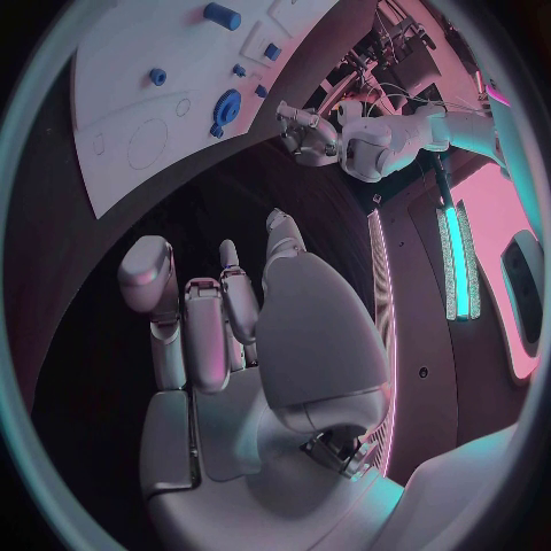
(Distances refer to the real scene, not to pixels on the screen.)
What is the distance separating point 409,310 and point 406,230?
1.039 m

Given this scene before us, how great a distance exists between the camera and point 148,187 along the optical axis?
19.7cm

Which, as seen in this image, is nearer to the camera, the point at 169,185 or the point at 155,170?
the point at 155,170

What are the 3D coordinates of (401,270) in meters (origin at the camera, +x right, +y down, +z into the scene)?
(1.490, -0.046, 1.412)

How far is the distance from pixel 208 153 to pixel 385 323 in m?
1.675

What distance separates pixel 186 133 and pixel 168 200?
135 mm

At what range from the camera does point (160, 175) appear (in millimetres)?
207

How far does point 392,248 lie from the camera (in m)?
1.696

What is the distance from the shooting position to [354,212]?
199.8 centimetres

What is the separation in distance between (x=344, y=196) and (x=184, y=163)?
2.195m

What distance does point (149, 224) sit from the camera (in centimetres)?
24.5

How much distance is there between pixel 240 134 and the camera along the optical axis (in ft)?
1.172

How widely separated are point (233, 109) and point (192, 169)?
0.498 feet

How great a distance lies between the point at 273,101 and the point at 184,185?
1.055 feet

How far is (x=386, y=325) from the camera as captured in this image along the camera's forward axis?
1220mm

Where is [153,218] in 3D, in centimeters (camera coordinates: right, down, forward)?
(-23.8, -9.1, 24.9)

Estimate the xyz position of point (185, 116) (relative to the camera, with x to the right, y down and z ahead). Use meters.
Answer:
(-0.124, -0.183, 0.157)

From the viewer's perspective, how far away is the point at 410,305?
3.672 ft

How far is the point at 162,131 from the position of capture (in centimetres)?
14.1
